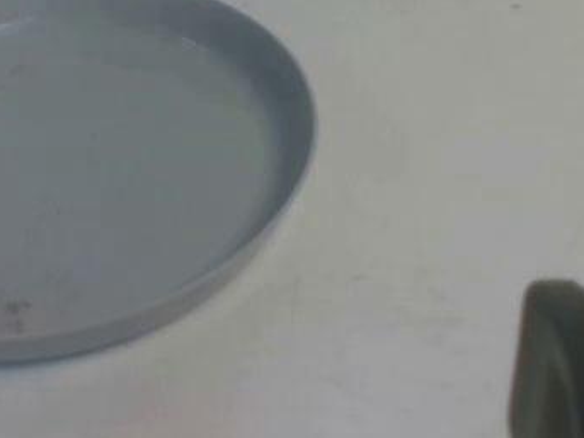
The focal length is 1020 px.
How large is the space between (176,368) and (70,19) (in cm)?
16.7

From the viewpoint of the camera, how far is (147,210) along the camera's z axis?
31.8 cm

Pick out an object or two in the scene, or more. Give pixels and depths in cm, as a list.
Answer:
- grey plate (38, 164): 33.0 cm

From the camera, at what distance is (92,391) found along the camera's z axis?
0.27m

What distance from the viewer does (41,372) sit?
0.899 ft

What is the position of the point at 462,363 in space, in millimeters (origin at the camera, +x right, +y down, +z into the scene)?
(45, 39, 286)

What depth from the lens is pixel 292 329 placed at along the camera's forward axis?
11.43 inches

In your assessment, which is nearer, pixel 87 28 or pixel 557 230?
pixel 557 230

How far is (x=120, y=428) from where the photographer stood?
0.26m

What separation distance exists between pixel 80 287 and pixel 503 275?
0.405 ft

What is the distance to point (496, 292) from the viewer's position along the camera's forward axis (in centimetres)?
30.5

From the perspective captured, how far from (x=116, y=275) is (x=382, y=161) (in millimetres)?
100

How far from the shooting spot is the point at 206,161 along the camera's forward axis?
0.34 m

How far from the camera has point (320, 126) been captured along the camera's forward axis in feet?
1.16

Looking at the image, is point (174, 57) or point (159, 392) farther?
point (174, 57)

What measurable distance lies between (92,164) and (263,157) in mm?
56

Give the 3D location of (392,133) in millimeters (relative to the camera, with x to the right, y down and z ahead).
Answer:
(34, -29, 354)

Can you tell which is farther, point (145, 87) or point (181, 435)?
point (145, 87)
